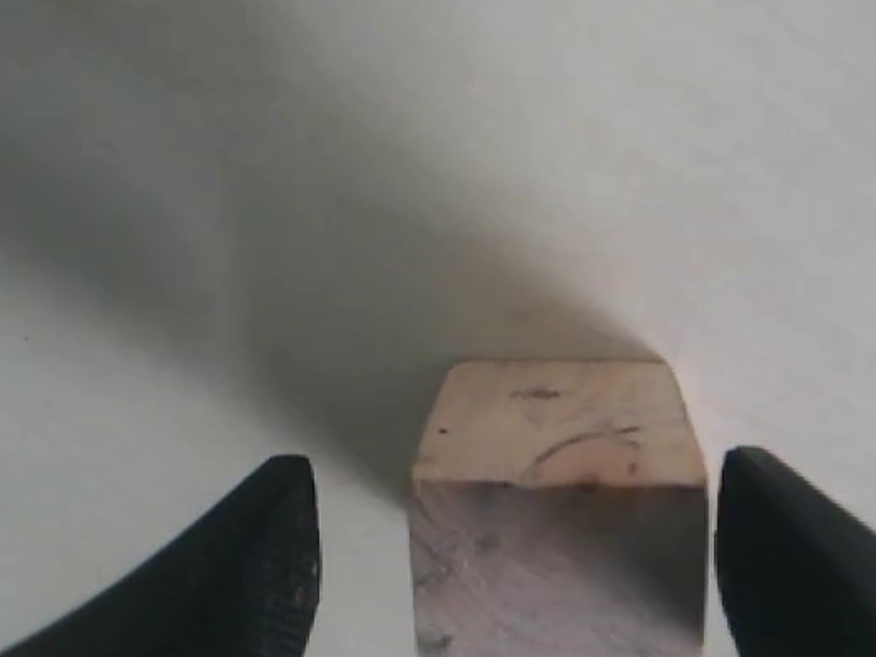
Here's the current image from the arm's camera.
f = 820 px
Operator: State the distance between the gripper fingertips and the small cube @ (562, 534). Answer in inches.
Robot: 0.5
